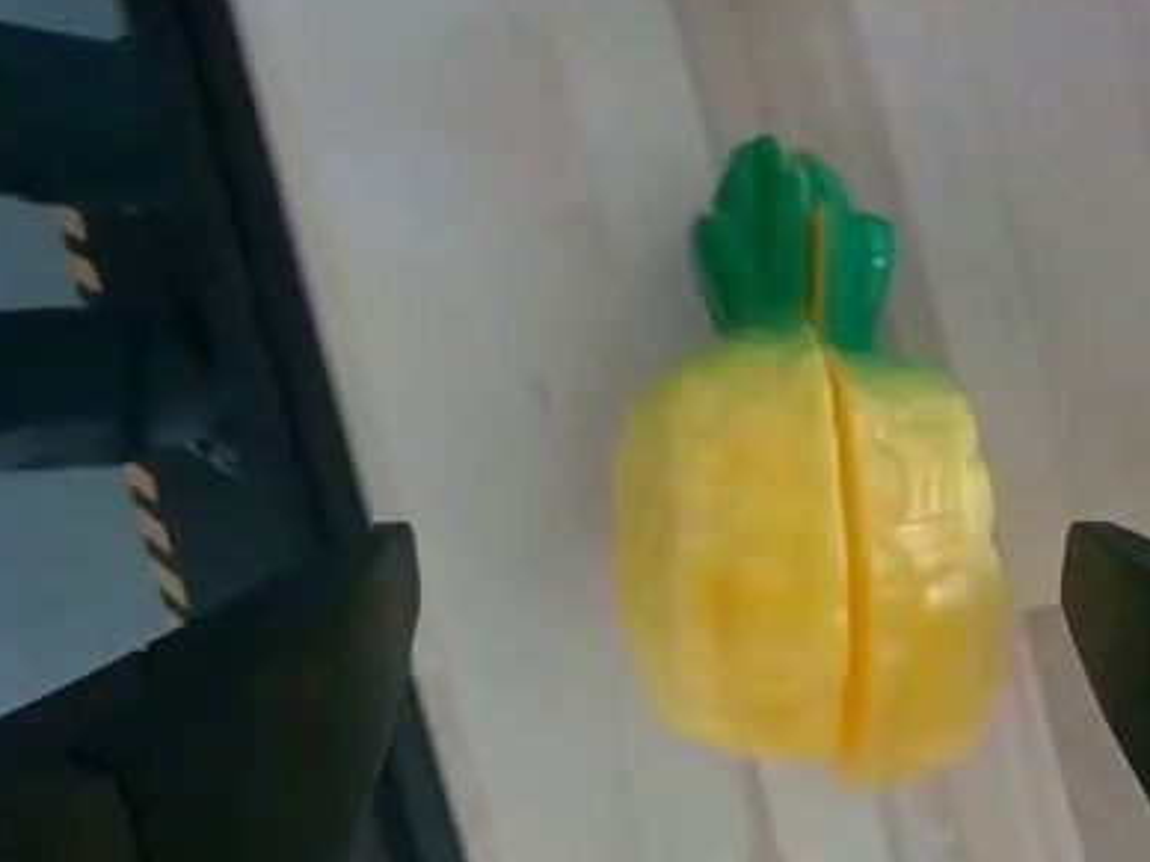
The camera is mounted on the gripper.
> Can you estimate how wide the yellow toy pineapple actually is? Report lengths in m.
0.046
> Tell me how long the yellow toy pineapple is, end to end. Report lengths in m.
0.080
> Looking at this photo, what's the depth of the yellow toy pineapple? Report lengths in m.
0.112
